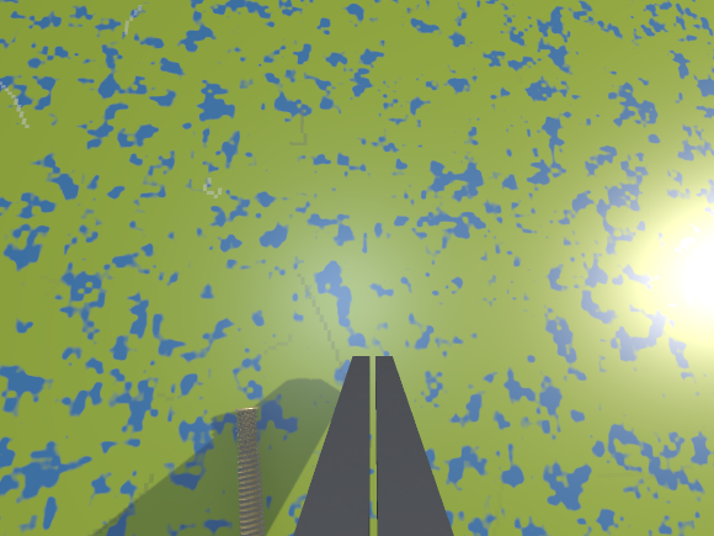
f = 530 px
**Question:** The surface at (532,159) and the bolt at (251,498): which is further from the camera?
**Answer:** The surface at (532,159) is farther.

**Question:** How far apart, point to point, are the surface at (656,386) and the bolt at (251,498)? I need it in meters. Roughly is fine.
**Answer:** Approximately 0.07 meters.

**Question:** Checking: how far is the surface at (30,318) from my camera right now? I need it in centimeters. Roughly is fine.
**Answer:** The camera is 9 centimeters from the surface at (30,318).

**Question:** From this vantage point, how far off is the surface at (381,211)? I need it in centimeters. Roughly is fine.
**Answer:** The surface at (381,211) sits about 10 centimeters away.

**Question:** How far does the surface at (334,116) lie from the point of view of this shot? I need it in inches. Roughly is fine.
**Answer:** Somewhere near 4 inches.

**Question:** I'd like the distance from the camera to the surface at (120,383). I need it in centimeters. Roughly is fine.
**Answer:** The surface at (120,383) sits about 9 centimeters away.

